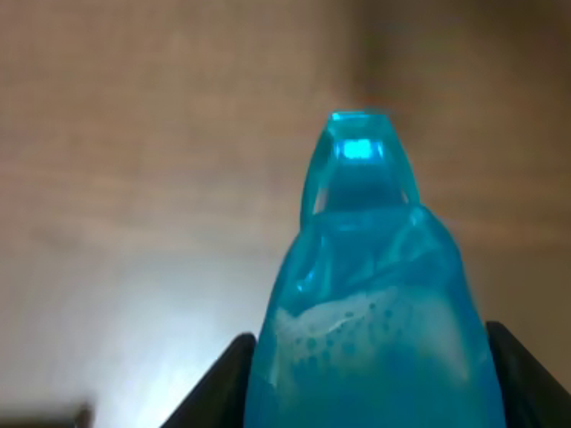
Depth of the spot at 195,77 from the viewer?
Answer:
28.4 cm
What distance is the spot at 39,58 from the camera at?
Answer:
28.2 cm
How far is the spot at 172,168 located from the spot at 195,77?
Answer:
5.3 cm
Distance of the spot at 172,168 from the lens?
Answer:
29.1 cm
Checking: how far is the spot at 345,107 from the spot at 568,298?
Answer:
19.3 cm
Compute the depth of the spot at 345,107 in camera coordinates.
Answer:
28.8 cm
What is the distance between the camera and the spot at 568,298?
Answer:
30.6 cm
